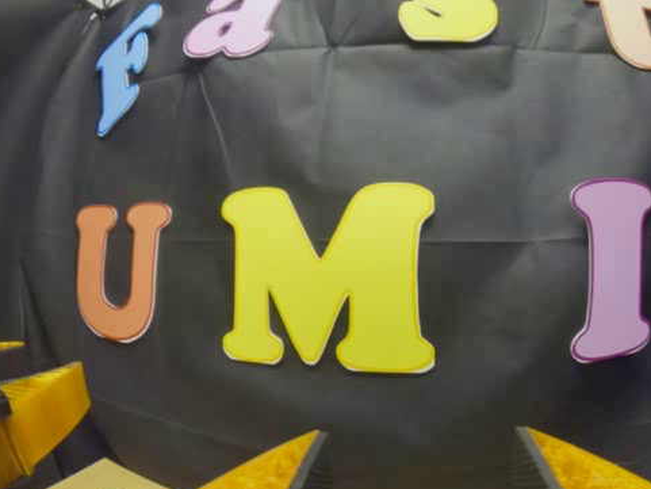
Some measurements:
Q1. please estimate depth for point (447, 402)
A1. 612 mm

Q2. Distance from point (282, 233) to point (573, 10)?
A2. 721 mm

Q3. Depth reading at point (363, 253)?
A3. 670 mm

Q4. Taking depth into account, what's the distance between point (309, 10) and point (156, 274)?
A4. 637 mm

